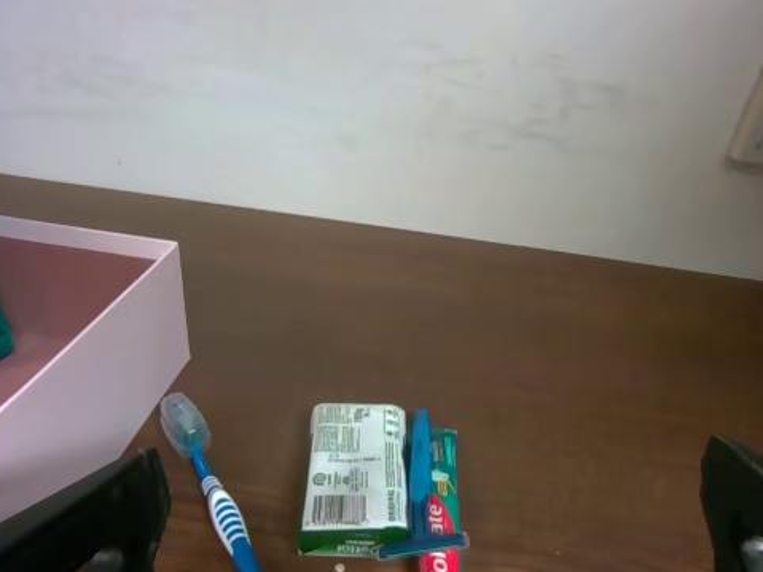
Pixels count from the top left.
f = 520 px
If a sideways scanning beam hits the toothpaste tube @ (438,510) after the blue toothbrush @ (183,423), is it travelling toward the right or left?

right

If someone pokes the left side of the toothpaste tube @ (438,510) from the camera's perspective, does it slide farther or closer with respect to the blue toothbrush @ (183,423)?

farther

